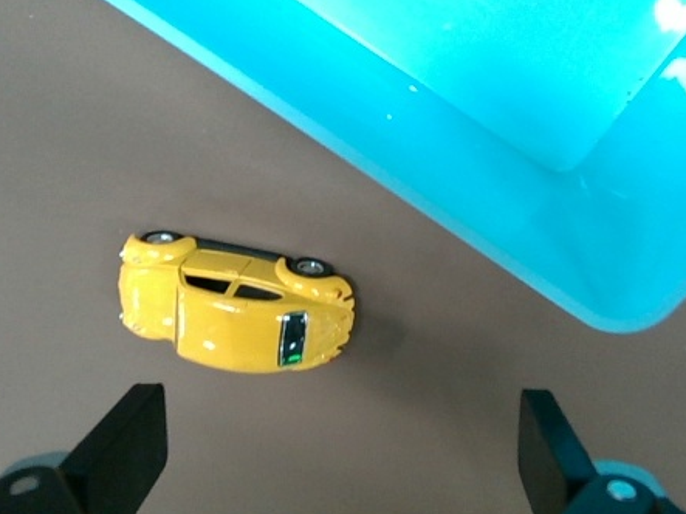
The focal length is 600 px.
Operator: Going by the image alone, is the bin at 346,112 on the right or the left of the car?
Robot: right
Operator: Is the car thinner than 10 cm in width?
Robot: yes
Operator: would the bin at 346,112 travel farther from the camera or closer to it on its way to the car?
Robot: farther
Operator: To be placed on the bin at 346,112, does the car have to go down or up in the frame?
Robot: up
